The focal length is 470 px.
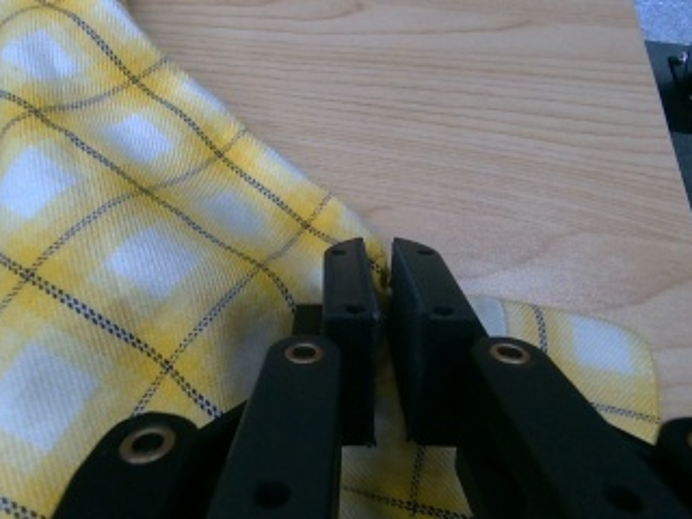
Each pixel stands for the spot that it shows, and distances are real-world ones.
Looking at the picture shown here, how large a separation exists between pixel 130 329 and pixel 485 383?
66 millimetres

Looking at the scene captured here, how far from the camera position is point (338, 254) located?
0.315 ft

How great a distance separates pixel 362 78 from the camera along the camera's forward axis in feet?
0.530

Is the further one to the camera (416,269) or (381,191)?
(381,191)

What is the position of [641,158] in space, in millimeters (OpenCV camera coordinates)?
(92, -31, 148)

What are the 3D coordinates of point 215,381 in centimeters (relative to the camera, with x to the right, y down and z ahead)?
(-2.5, 2.4, 9.0)

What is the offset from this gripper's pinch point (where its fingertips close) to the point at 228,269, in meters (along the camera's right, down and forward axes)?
(-0.030, -0.004, -0.013)

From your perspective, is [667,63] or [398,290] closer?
[398,290]

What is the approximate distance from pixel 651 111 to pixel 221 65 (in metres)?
0.146

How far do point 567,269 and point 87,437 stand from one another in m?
0.119

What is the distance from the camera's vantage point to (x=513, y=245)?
0.431 feet

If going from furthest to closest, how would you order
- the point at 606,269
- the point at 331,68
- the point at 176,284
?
the point at 331,68 → the point at 606,269 → the point at 176,284

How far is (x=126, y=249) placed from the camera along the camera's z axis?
0.310 feet

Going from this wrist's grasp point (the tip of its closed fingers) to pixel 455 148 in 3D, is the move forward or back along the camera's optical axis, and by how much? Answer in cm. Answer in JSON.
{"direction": "forward", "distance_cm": 3.5}

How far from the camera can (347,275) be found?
8.7cm

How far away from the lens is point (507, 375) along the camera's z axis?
0.066 meters

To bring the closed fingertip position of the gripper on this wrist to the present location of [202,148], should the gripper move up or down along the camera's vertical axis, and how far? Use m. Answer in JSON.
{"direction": "up", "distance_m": 0.037}

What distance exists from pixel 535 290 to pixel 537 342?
21 millimetres

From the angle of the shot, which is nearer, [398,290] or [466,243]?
[398,290]

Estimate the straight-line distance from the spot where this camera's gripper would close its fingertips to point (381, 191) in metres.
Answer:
0.038

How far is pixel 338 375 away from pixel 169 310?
0.044m

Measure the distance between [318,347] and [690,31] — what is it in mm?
1498

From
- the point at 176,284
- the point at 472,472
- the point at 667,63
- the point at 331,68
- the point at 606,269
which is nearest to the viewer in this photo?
the point at 472,472

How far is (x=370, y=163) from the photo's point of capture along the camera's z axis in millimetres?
144

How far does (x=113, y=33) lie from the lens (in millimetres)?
139

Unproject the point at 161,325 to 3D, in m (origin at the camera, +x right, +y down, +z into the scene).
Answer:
(-0.037, 0.013, 0.092)

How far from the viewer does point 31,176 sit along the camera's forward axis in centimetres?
10.1
